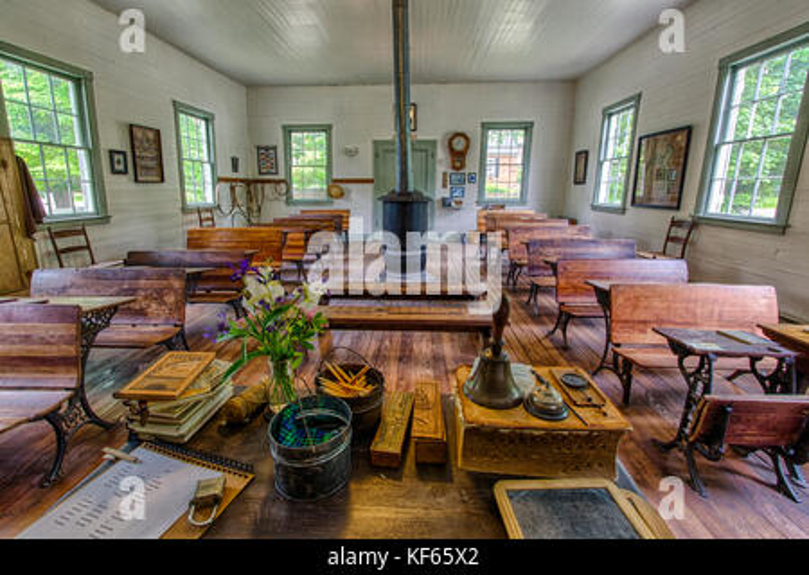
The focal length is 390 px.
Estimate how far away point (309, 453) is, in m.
0.858
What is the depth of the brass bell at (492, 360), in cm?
96.9
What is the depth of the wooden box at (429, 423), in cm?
99.6
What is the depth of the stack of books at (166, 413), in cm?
109.9
